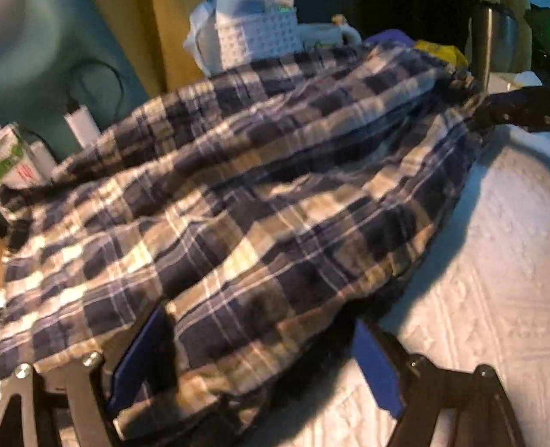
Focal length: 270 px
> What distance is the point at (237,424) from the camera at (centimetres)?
Estimated at 7.7 cm.
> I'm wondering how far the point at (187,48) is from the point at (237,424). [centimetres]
Estimated: 34.3 cm.
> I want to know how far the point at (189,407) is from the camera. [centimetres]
Approximately 7.3 cm.
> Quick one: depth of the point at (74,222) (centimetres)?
Around 16.2 cm.
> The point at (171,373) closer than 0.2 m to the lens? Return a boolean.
True
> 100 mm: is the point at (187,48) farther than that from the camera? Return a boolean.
True
